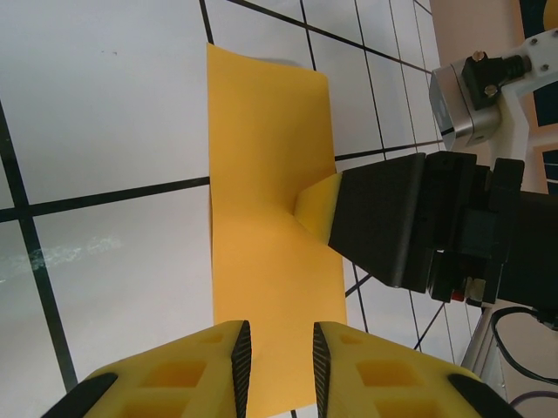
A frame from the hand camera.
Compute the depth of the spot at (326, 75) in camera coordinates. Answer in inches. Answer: Roughly 10.6 in
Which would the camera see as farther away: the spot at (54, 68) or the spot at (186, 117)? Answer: The spot at (186, 117)
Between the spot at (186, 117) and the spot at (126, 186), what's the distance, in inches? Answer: Roughly 1.8 in
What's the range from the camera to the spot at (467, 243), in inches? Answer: Roughly 5.5 in
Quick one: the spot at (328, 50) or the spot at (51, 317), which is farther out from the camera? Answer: The spot at (328, 50)
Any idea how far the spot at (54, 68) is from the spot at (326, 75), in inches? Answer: Roughly 7.7 in
